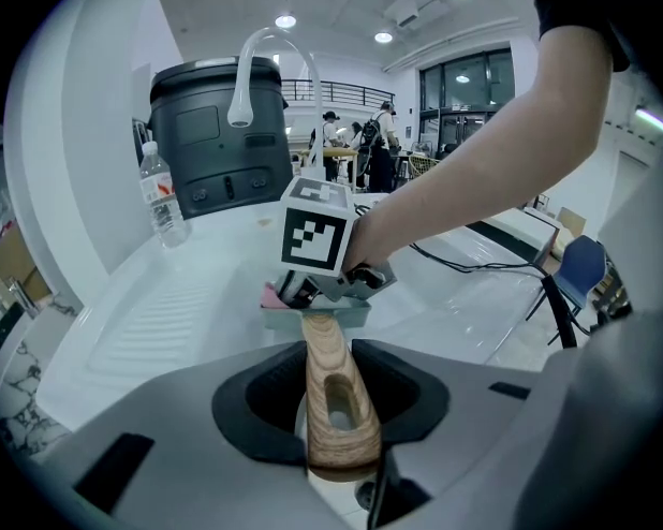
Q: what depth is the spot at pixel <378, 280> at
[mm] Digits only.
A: 209
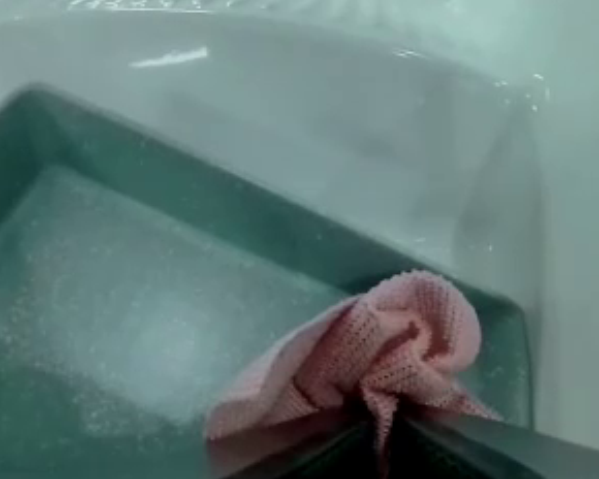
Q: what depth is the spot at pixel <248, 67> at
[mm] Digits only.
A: 128
